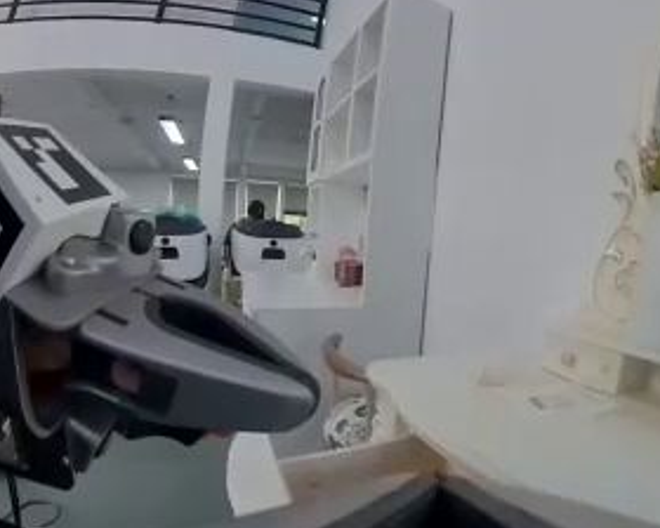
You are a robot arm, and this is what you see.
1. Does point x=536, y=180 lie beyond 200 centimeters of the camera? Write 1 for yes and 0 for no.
0
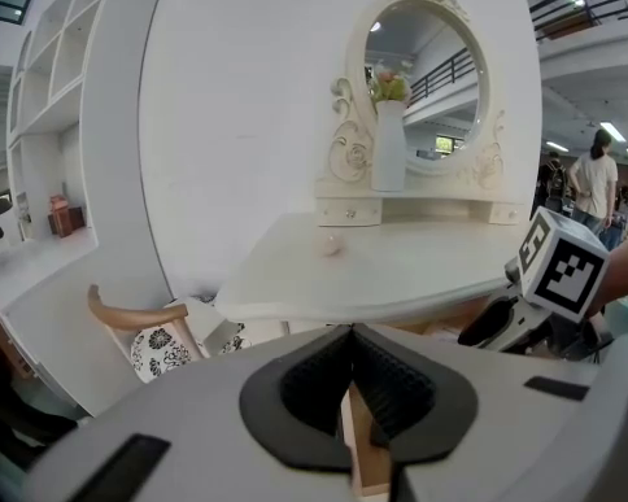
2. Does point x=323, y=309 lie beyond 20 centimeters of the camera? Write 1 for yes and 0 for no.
1
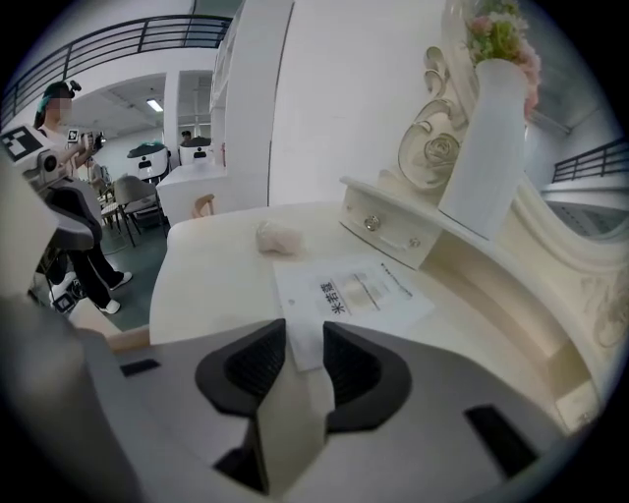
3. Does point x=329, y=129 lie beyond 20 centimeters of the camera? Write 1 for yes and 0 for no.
1
